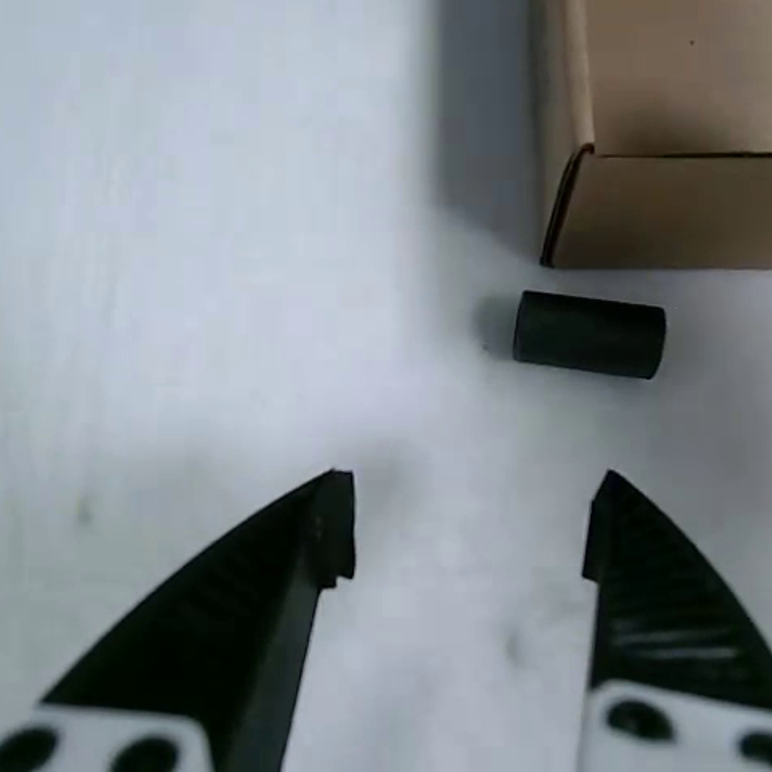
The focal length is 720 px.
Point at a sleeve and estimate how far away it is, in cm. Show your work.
Position in the image: (589, 333)
Opposite edges: (516, 325), (662, 345)
Span in the image = √((662 - 516)² + (345 - 325)²) = 147 px
Physical span ≈ 3.5 cm
Distance from the camera = focal length × physical span / span in the image = 720 × 3.5 / 147 = 17.1 cm
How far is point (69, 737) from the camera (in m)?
0.07
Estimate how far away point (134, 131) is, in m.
0.22
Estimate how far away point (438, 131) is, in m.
0.22
